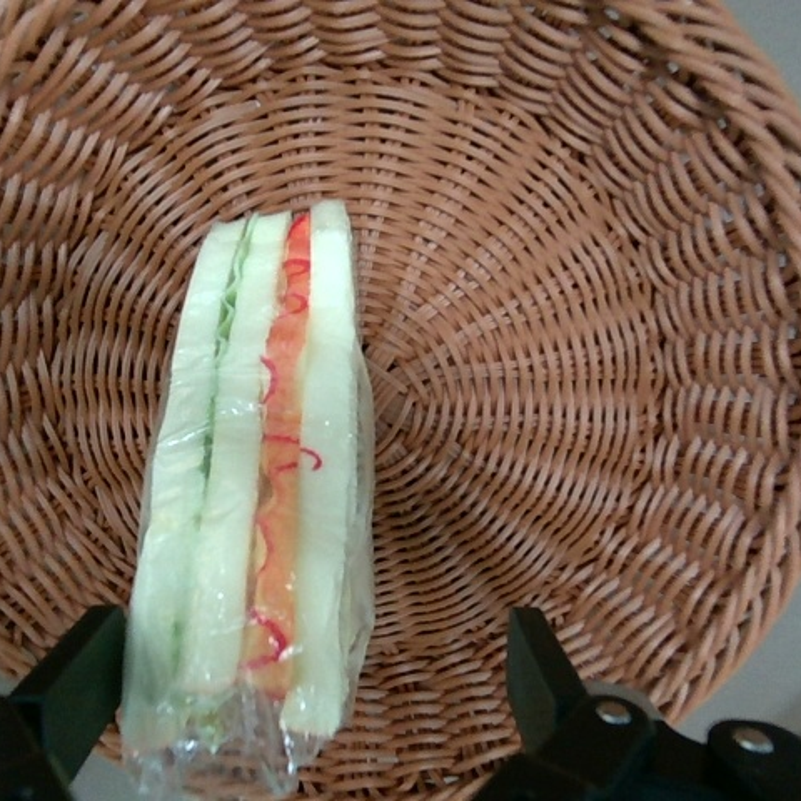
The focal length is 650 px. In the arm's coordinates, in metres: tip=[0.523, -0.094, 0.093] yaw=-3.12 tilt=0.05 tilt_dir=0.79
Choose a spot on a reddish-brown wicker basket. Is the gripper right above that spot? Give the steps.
Reddish-brown wicker basket: pixel (633, 334)
Going straight down, the gripper lands at: (321, 616)
Offset right in the picture ≈ 0.101 m
Offset up in the picture ≈ 0.064 m
Picture right, in the arm's axes = (cos(yaw), sin(yaw)) = (cos(-3.12), sin(-3.12)) = (-1.000, -0.022)
Picture up, in the arm's axes = (-sin(yaw), cos(yaw)) = (0.022, -1.000)
Move = offset right * picture right + offset up * picture up = 0.101 * (-1.000, -0.022) + 0.064 * (0.022, -1.000) = (-0.100, -0.066) m
Goal = tip + move = (0.523, -0.094) + (-0.100, -0.066) = (0.423, -0.160) m
Distance to move = sqrt((-0.100)^2 + (-0.066)^2) = 0.120 m
Lined up (within 0.02 m)? 0.120 >= 0.02, so no
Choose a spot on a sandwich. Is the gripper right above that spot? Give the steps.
Sandwich: pixel (257, 501)
Going straight down, the gripper lands at: (321, 616)
Offset right in the picture ≈ -0.013 m
Offset up in the picture ≈ 0.033 m
Picture right, in the arm's axes = (cos(yaw), sin(yaw)) = (cos(-3.12), sin(-3.12)) = (-1.000, -0.022)
Picture up, in the arm's axes = (-sin(yaw), cos(yaw)) = (0.022, -1.000)
Move = offset right * picture right + offset up * picture up = -0.013 * (-1.000, -0.022) + 0.033 * (0.022, -1.000) = (0.014, -0.033) m
Goal = tip + move = (0.523, -0.094) + (0.014, -0.033) = (0.537, -0.127) m
Distance to move = sqrt(0.014^2 + (-0.033)^2) = 0.036 m
Lined up (within 0.02 m)? 0.036 >= 0.02, so no
